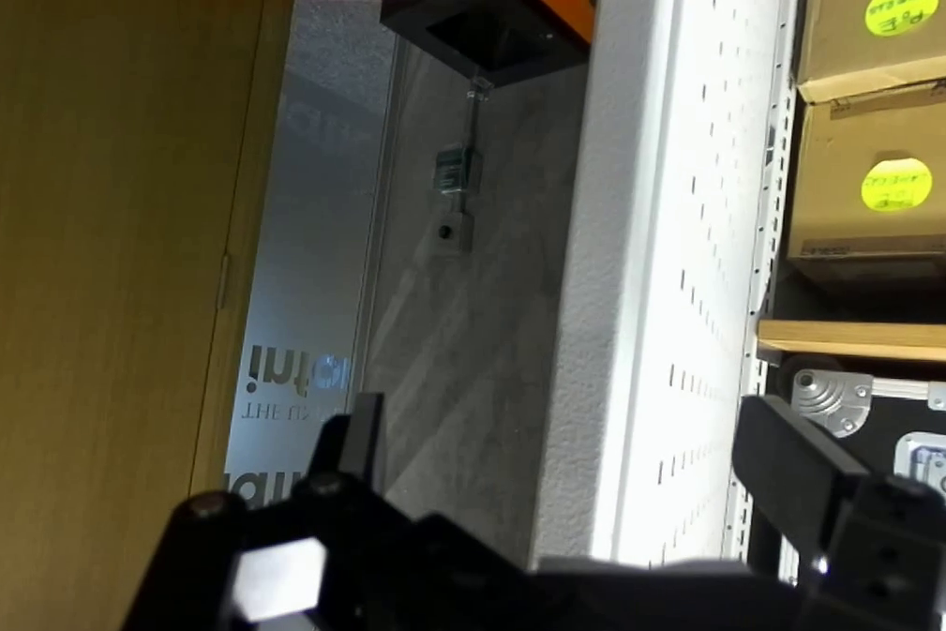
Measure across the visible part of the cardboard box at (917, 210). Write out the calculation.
Real span: about 22.6 cm
Edges: (907, 88), (924, 284)
Span in the image = sqrt((924 - 907)^2 + (284 - 88)^2) = 197 px
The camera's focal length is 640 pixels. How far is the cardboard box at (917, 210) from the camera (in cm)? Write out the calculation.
Depth = focal length * real span / span in the image = 640 * 22.6 / 197 = 73.4 cm
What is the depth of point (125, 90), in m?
1.071
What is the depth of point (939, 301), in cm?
82.7
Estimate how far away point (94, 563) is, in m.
1.068
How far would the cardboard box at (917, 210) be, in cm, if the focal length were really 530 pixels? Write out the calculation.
Depth = focal length * real span / span in the image = 530 * 22.6 / 197 = 60.8 cm
